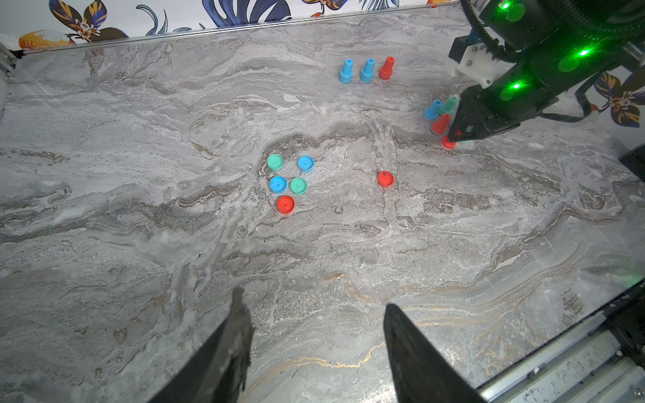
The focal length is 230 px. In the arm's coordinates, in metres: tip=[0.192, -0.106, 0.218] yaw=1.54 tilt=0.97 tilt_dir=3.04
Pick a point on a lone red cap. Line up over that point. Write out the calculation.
Lone red cap: at (385, 179)
Spot straight below the gripper: (299, 320)
Offset right in the image ~ 0.136 m
Offset up in the image ~ 0.194 m
Image right, in the arm's axes = (cos(yaw), sin(yaw)) = (cos(1.54), sin(1.54)) = (0.031, 1.000)
Image up, in the arm's axes = (-sin(yaw), cos(yaw)) = (-1.000, 0.031)
Move = offset right * image right + offset up * image up = 0.136 * (0.031, 1.000) + 0.194 * (-1.000, 0.031) = (-0.190, 0.142) m
New position = tip + move = (0.192, -0.106) + (-0.190, 0.142) = (0.002, 0.036) m
Length of the move = sqrt((-0.190)**2 + 0.142**2) = 0.237 m
Lined up before moving (within 0.02 m)? 0.237 >= 0.02, so no
